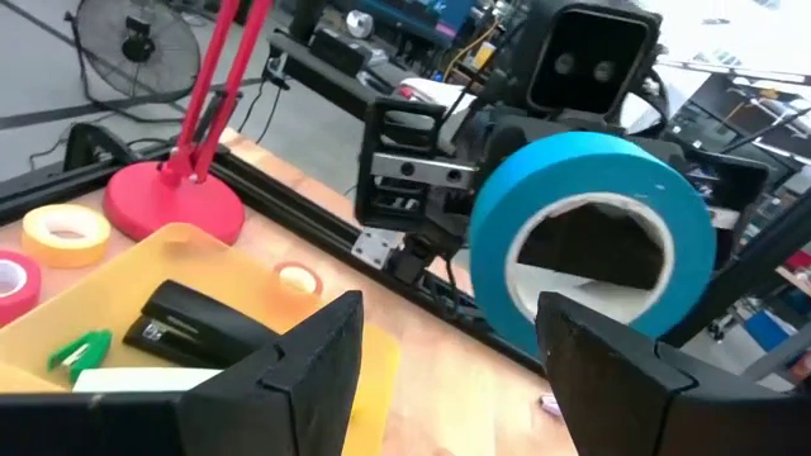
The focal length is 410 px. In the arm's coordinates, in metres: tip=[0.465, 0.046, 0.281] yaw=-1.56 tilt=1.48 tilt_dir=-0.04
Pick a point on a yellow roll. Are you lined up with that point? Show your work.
Yellow roll: pixel (66, 229)
Where the gripper would land if lowered straight down: (446, 303)
Gap right in the picture ≈ -0.235 m
Gap up in the picture ≈ 0.246 m
Picture right, in the arm's axes = (cos(yaw), sin(yaw)) = (cos(-1.56), sin(-1.56)) = (0.011, -1.000)
Picture up, in the arm's axes = (-sin(yaw), cos(yaw)) = (1.000, 0.011)
Move = gap right · picture right + gap up · picture up = -0.235 · (0.011, -1.000) + 0.246 · (1.000, 0.011) = (0.243, 0.238) m
Goal = tip + move = (0.465, 0.046) + (0.243, 0.238) = (0.708, 0.284) m
Distance to move = √(0.243² + 0.238²) = 0.340 m
Lined up (within 0.02 m)? 0.340 ≥ 0.02, so no
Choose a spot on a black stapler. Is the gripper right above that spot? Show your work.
Black stapler: pixel (190, 329)
Where the gripper would land if lowered straight down: (446, 303)
Gap right in the picture ≈ -0.089 m
Gap up in the picture ≈ 0.174 m (as if seen from straight overhead; perspective puts the point's pixel below the landing spot)
Picture right, in the arm's axes = (cos(yaw), sin(yaw)) = (cos(-1.56), sin(-1.56)) = (0.011, -1.000)
Picture up, in the arm's axes = (-sin(yaw), cos(yaw)) = (1.000, 0.011)
Move = gap right · picture right + gap up · picture up = -0.089 · (0.011, -1.000) + 0.174 · (1.000, 0.011) = (0.173, 0.091) m
Goal = tip + move = (0.465, 0.046) + (0.173, 0.091) = (0.638, 0.137) m
Distance to move = √(0.173² + 0.091²) = 0.195 m
Lined up (within 0.02 m)? 0.195 ≥ 0.02, so no
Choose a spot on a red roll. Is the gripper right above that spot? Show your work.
Red roll: pixel (20, 274)
Where the gripper would land if lowered straight down: (446, 303)
Gap right in the picture ≈ -0.222 m
Gap up in the picture ≈ 0.180 m
Picture right, in the arm's axes = (cos(yaw), sin(yaw)) = (cos(-1.56), sin(-1.56)) = (0.011, -1.000)
Picture up, in the arm's axes = (-sin(yaw), cos(yaw)) = (1.000, 0.011)
Move = gap right · picture right + gap up · picture up = -0.222 · (0.011, -1.000) + 0.180 · (1.000, 0.011) = (0.178, 0.224) m
Goal = tip + move = (0.465, 0.046) + (0.178, 0.224) = (0.643, 0.270) m
Distance to move = √(0.178² + 0.224²) = 0.286 m
Lined up (within 0.02 m)? 0.286 ≥ 0.02, so no
